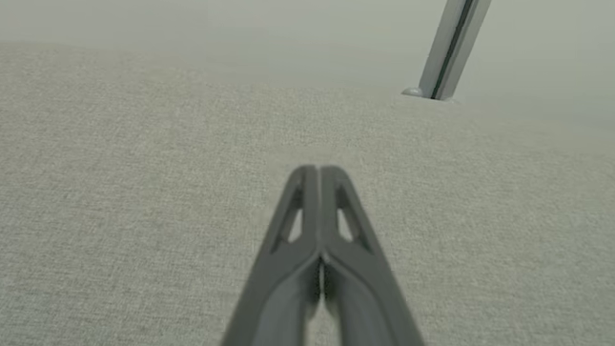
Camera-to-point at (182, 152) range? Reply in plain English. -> About 0.326 metres from the camera.
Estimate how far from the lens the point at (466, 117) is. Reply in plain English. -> Somewhere near 0.450 metres.
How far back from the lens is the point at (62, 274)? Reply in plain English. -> 0.234 metres from the camera.
